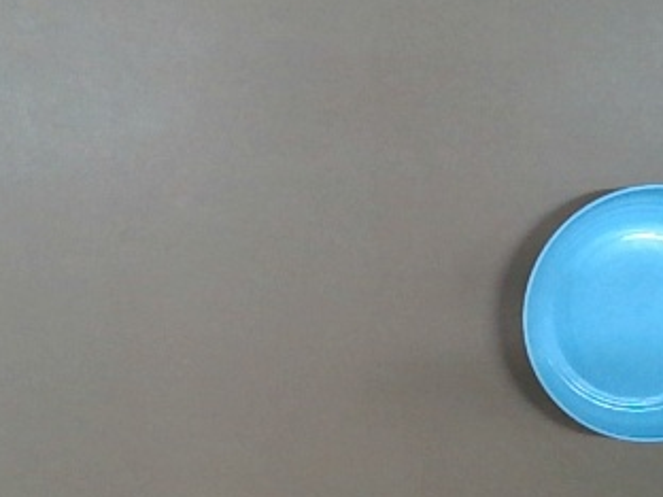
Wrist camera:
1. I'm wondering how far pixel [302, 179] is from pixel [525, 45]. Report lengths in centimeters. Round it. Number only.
20
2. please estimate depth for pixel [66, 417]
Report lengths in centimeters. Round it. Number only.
65
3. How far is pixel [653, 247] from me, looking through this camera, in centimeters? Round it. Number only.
65
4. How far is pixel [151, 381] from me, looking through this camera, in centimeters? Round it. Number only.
65
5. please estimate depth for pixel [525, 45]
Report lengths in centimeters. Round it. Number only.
63
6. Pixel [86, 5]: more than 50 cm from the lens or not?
yes
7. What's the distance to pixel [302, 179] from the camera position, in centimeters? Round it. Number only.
64
